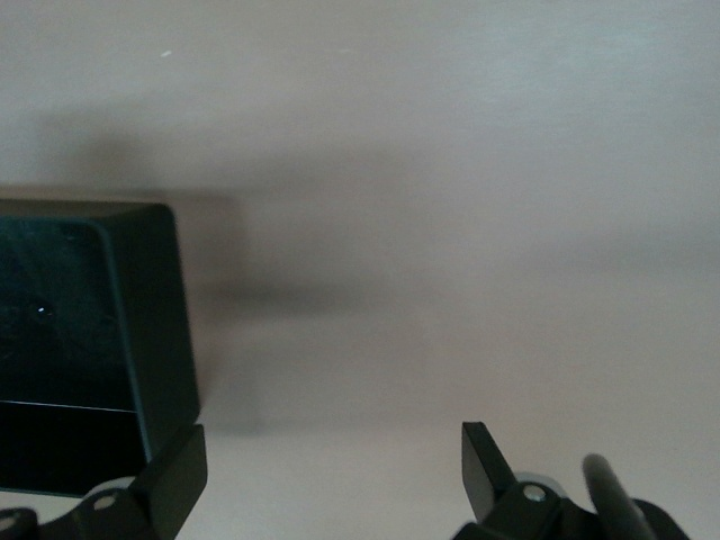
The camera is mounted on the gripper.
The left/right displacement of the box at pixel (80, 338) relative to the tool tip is twenty-five centimetres to the left.
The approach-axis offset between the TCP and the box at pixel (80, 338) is twenty-four centimetres.
